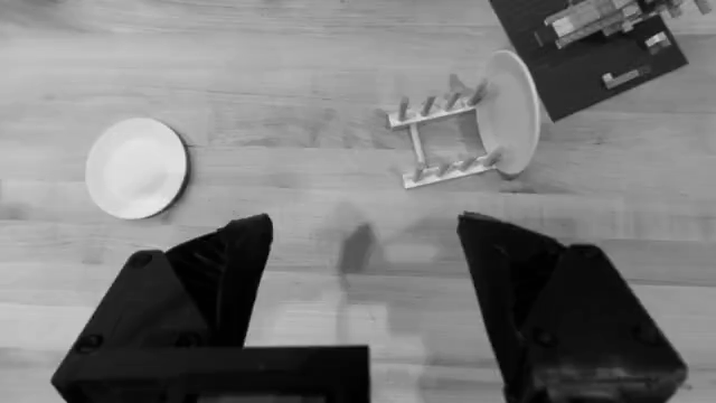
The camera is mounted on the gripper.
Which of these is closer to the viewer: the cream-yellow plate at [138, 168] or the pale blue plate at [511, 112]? pale blue plate
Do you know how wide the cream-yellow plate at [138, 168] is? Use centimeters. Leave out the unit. 12.0
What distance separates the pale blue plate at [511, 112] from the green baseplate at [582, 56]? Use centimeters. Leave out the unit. 15.1
